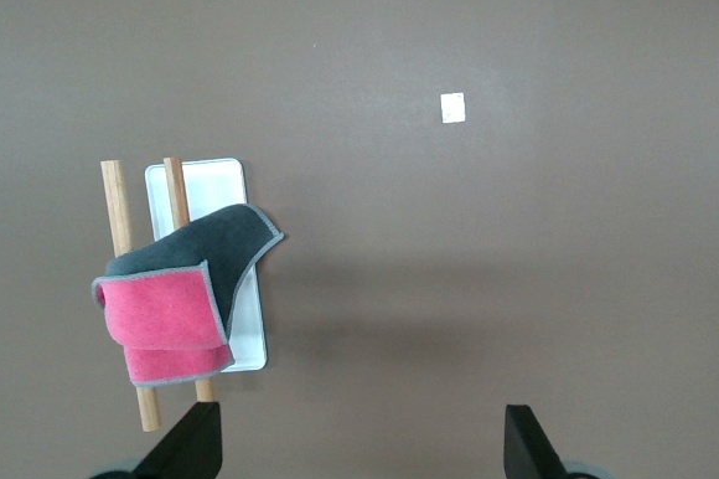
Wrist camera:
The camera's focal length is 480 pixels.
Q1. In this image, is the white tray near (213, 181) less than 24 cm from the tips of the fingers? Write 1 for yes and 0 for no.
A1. 0

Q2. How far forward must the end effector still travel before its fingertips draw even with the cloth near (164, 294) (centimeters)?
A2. 24.4 cm

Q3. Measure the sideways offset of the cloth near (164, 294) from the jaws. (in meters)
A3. 0.188 m to the left

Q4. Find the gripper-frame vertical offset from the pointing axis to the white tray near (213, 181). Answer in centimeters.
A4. 8.4 cm up

